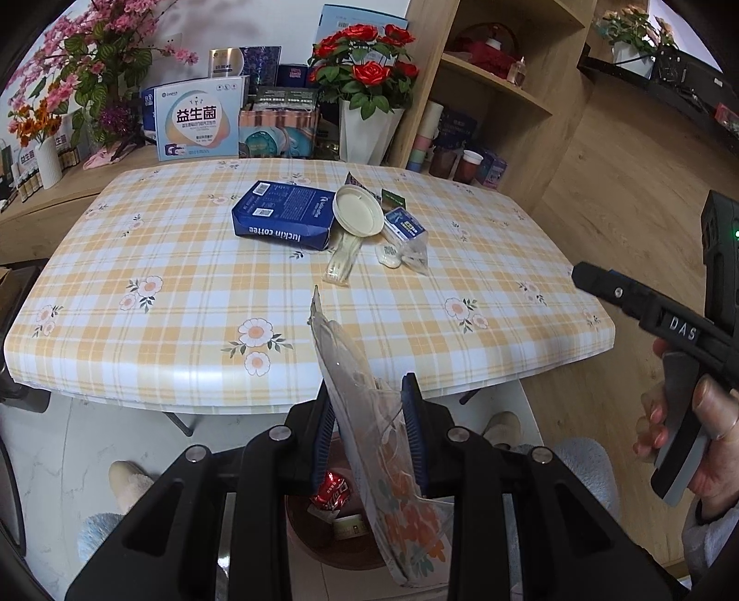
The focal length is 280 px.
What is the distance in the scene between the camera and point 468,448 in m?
0.070

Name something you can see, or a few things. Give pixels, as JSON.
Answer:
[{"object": "clear floral plastic pouch", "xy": [384, 444]}]

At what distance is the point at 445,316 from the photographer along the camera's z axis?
377mm

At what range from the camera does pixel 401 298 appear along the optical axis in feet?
1.245

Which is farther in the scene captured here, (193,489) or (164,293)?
(164,293)

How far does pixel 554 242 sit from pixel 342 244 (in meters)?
0.779

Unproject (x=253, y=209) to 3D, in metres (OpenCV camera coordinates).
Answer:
(-0.171, -0.147, 0.384)

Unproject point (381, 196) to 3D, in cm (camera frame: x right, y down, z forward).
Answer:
(2.9, -23.2, 56.7)

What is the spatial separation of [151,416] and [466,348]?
0.812 m

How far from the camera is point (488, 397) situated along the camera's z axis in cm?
87.7

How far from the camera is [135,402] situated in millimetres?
227

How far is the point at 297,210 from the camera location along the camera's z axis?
39.8cm

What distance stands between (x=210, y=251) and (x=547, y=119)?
3.176 feet

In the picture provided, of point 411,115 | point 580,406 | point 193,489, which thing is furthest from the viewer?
point 580,406

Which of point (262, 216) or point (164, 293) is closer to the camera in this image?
point (164, 293)

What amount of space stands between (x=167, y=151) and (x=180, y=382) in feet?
2.427

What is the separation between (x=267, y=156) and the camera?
624 millimetres

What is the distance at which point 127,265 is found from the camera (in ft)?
1.000
